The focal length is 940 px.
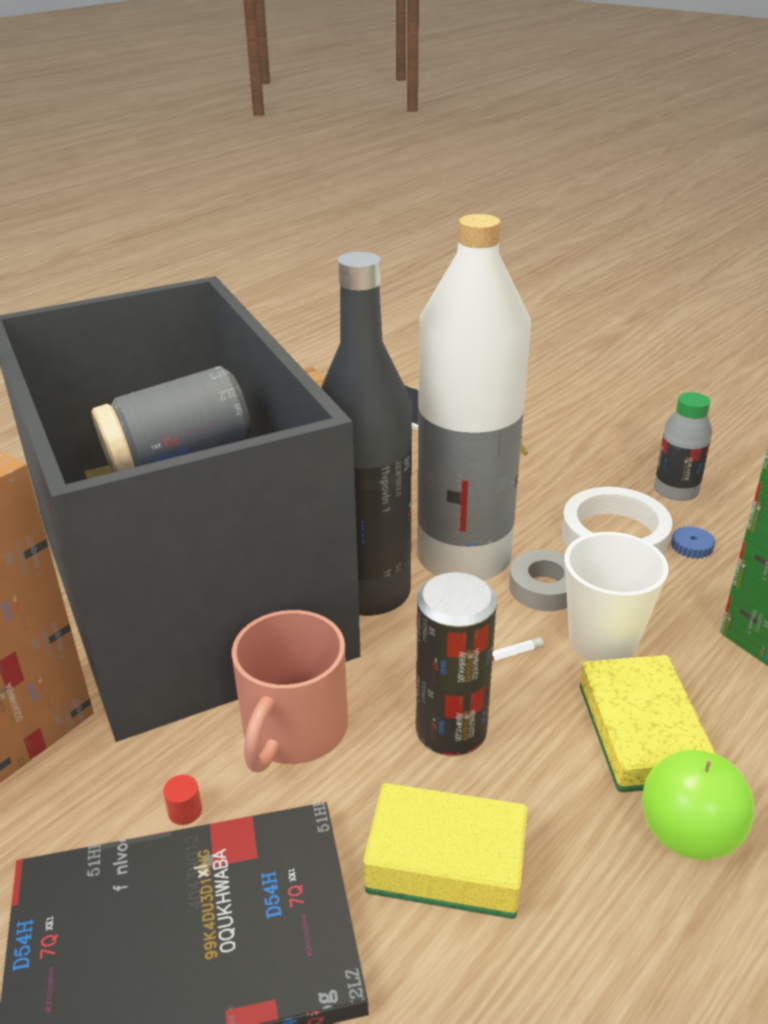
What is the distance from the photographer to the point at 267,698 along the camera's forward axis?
0.641 metres

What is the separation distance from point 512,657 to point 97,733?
1.075ft

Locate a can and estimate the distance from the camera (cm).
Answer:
(454, 662), 62.6 cm

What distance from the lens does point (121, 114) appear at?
235.2 centimetres

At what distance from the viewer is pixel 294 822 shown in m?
0.620

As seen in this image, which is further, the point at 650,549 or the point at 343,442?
the point at 650,549

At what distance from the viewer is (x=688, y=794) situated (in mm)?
584

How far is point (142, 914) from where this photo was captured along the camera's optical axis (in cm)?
56.8

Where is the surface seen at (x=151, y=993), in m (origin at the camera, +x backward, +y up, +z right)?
(-0.529, -0.270, -0.130)

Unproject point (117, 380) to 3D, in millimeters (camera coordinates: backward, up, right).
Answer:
(-863, 120, -243)

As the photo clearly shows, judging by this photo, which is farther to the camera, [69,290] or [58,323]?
[69,290]

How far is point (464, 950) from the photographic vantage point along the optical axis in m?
0.564

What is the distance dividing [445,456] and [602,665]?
0.208 metres

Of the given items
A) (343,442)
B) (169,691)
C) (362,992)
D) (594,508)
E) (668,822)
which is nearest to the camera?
(362,992)

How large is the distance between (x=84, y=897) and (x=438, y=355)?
44.9cm

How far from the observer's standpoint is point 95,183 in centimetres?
186.9

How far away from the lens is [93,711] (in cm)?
72.0

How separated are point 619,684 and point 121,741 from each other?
0.372m
